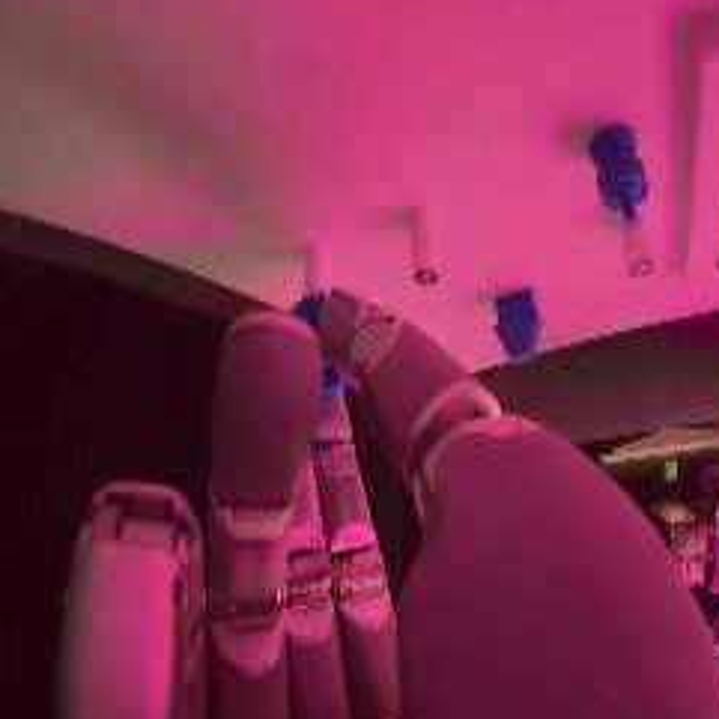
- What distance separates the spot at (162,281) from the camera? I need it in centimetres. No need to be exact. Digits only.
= 15
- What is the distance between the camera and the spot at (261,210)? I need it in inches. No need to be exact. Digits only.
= 5
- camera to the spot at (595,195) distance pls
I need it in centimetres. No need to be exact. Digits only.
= 12
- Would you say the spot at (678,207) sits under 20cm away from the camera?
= Yes
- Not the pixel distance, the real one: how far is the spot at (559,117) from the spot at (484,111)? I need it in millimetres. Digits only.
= 20
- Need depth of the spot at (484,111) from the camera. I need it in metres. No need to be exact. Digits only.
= 0.10
